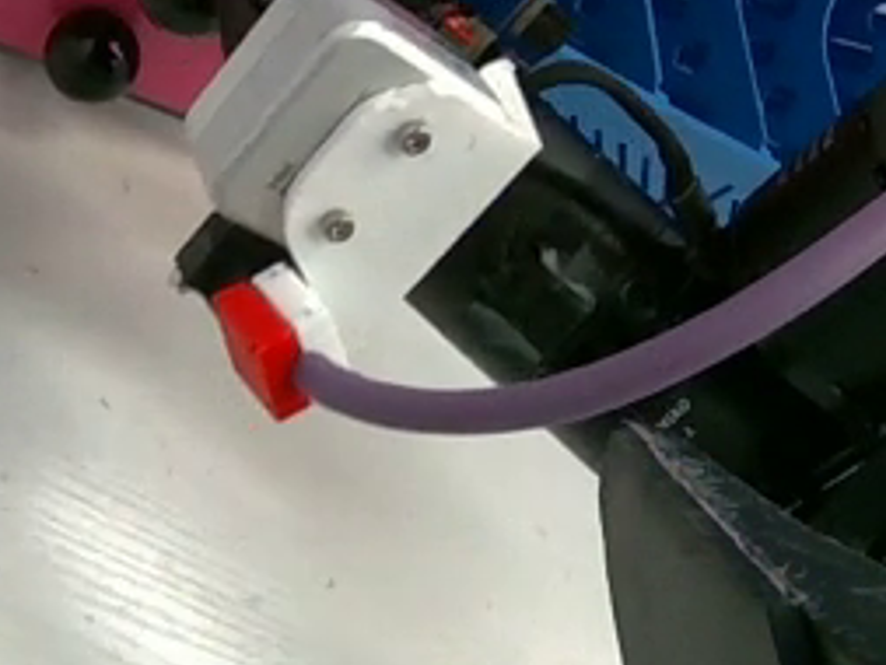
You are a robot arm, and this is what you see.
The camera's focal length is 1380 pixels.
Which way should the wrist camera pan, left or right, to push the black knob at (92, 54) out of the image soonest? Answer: Right
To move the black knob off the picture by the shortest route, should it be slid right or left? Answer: Left
